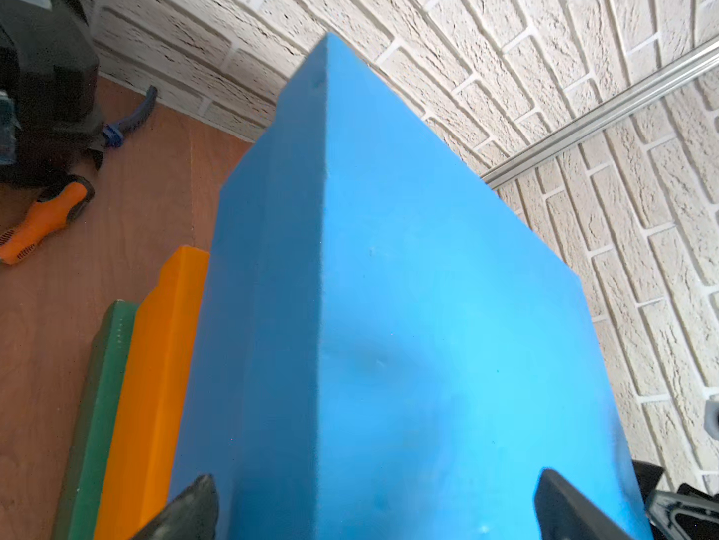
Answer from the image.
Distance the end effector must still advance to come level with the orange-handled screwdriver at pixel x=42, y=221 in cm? around 24.2 centimeters
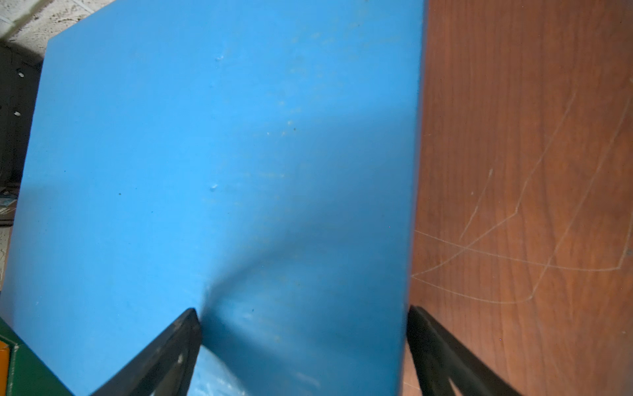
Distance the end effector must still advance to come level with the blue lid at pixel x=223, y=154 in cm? around 3.3 centimeters
